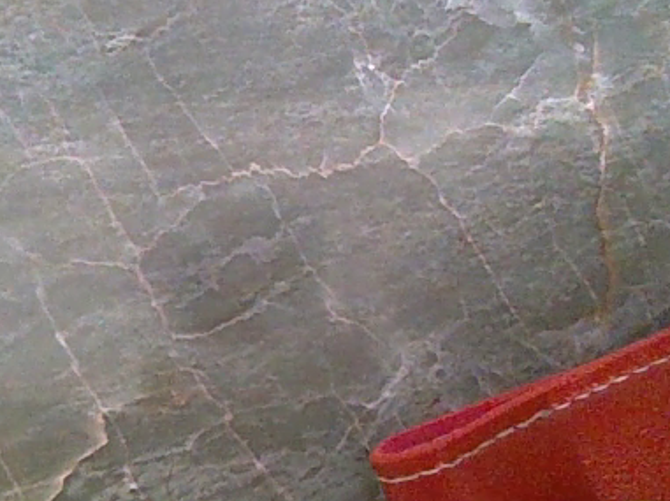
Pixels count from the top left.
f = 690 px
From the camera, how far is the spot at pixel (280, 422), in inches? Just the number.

4.0

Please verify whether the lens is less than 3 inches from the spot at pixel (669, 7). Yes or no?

no

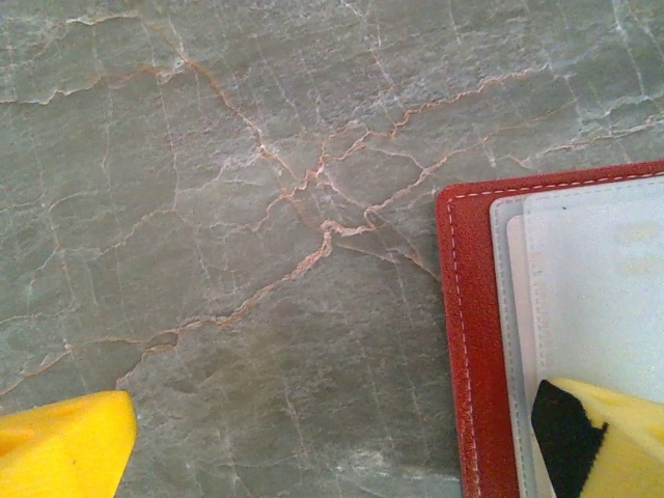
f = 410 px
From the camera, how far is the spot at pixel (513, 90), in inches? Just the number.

4.1

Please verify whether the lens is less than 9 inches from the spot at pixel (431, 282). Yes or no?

yes

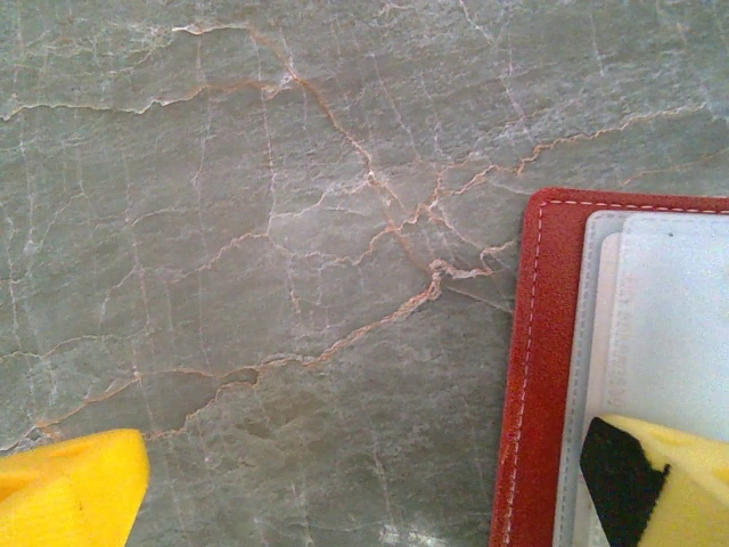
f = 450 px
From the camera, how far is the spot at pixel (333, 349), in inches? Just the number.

4.5

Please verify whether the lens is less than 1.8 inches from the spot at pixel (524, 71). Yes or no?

no

